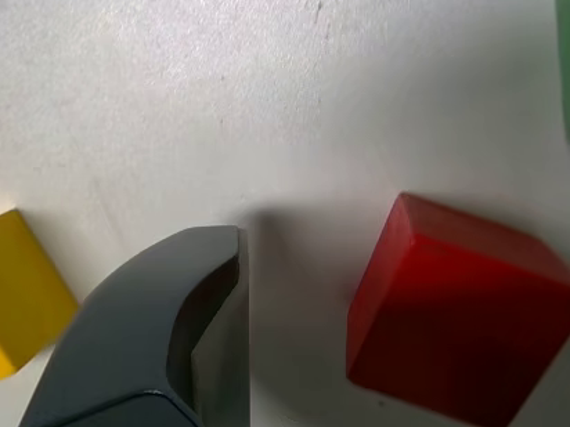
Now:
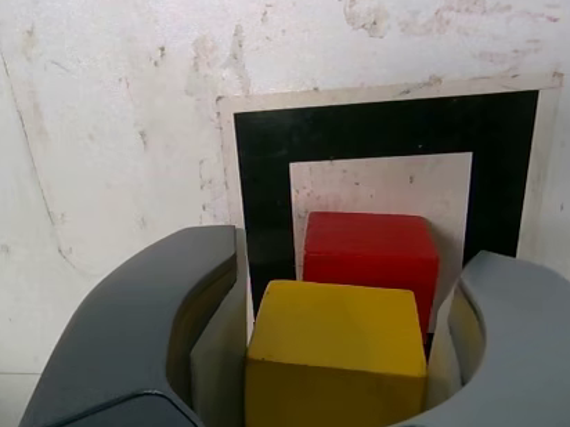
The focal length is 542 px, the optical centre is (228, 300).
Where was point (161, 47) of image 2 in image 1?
out of view
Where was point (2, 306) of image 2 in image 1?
out of view
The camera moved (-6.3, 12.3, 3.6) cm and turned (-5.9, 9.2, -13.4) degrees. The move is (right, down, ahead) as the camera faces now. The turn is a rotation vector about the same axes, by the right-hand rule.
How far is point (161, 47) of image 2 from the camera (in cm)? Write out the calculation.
In image 1: out of view, so can't triangulate
Estimated depth ~ 17.7 cm
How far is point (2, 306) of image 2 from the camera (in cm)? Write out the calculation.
In image 1: out of view, so can't triangulate
Estimated depth ~ 23.9 cm
